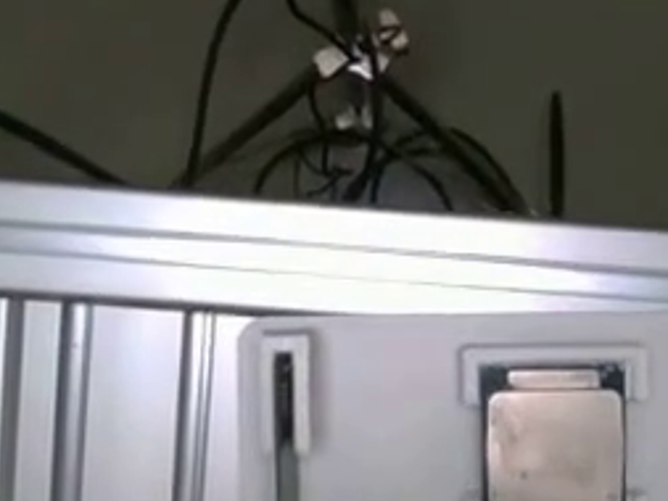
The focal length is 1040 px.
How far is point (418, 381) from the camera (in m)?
0.332
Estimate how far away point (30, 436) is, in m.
0.339
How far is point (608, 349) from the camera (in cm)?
32.4
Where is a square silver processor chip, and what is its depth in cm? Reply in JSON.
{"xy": [553, 415], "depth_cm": 31.9}
